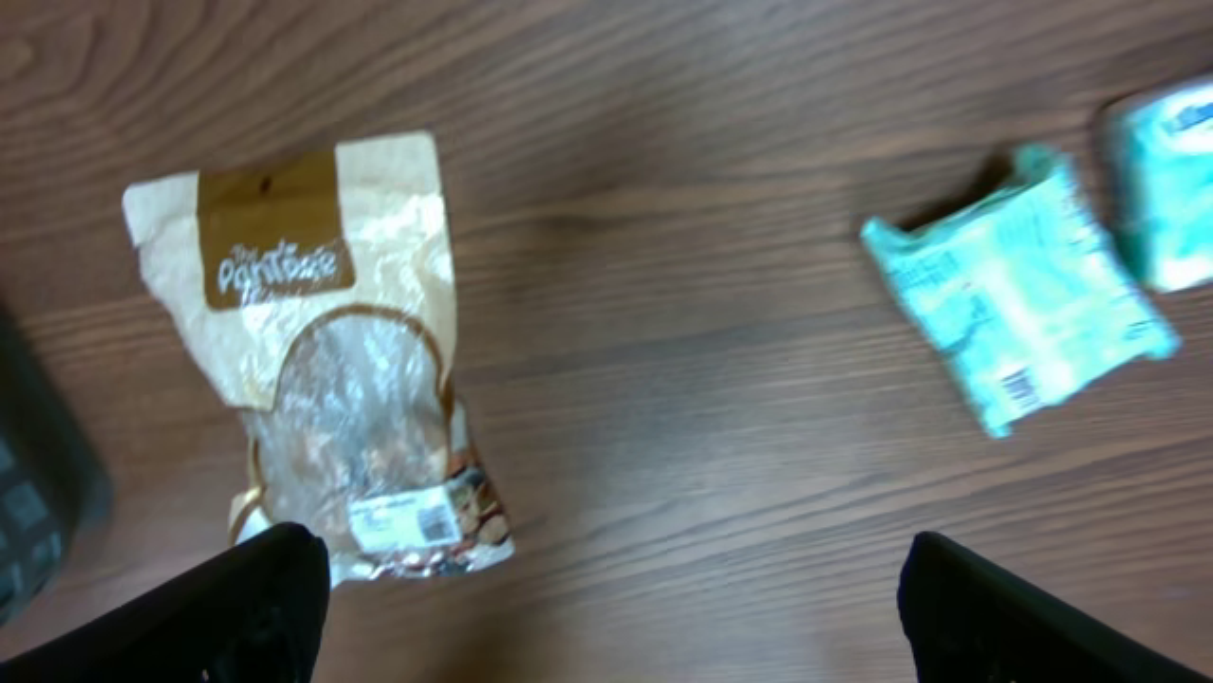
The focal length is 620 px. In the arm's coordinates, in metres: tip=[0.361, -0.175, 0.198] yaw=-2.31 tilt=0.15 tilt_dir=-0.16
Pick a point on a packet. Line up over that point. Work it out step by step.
Packet: pixel (296, 249)
Where the gripper would land: (643, 274)
Offset right in the picture ≈ -0.154 m
Offset up in the picture ≈ 0.013 m
Picture right, in the arm's axes = (cos(yaw), sin(yaw)) = (cos(-2.31), sin(-2.31)) = (-0.674, -0.739)
Picture up, in the arm's axes = (-sin(yaw), cos(yaw)) = (0.739, -0.674)
Move = offset right × picture right + offset up × picture up = -0.154 × (-0.674, -0.739) + 0.013 × (0.739, -0.674) = (0.113, 0.105) m
Goal = tip + move = (0.361, -0.175) + (0.113, 0.105) = (0.474, -0.070) m
Distance to move = √(0.113² + 0.105²) = 0.154 m
Lined up before the move (within 0.02 m)? 0.154 ≥ 0.02, so no
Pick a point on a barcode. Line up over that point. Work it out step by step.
Barcode: pixel (1016, 382)
Where the gripper would land: (643, 274)
Offset right in the picture ≈ 0.163 m
Offset up in the picture ≈ -0.037 m
Picture right, in the arm's axes = (cos(yaw), sin(yaw)) = (cos(-2.31), sin(-2.31)) = (-0.674, -0.739)
Picture up, in the arm's axes = (-sin(yaw), cos(yaw)) = (0.739, -0.674)
Move = offset right × picture right + offset up × picture up = 0.163 × (-0.674, -0.739) + (-0.037) × (0.739, -0.674) = (-0.137, -0.096) m
Goal = tip + move = (0.361, -0.175) + (-0.137, -0.096) = (0.224, -0.271) m
Distance to move = √((-0.137)² + (-0.096)²) = 0.167 m
Lined up before the move (within 0.02 m)? 0.167 ≥ 0.02, so no
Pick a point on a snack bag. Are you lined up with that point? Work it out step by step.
Snack bag: pixel (1160, 120)
Where the gripper would land: (643, 274)
Offset right in the picture ≈ 0.188 m
Offset up in the picture ≈ 0.070 m
Picture right, in the arm's axes = (cos(yaw), sin(yaw)) = (cos(-2.31), sin(-2.31)) = (-0.674, -0.739)
Picture up, in the arm's axes = (-sin(yaw), cos(yaw)) = (0.739, -0.674)
Move = offset right × picture right + offset up × picture up = 0.188 × (-0.674, -0.739) + 0.070 × (0.739, -0.674) = (-0.075, -0.186) m
Goal = tip + move = (0.361, -0.175) + (-0.075, -0.186) = (0.286, -0.361) m
Distance to move = √((-0.075)² + (-0.186)²) = 0.201 m
Lined up (within 0.02 m)? 0.201 ≥ 0.02, so no
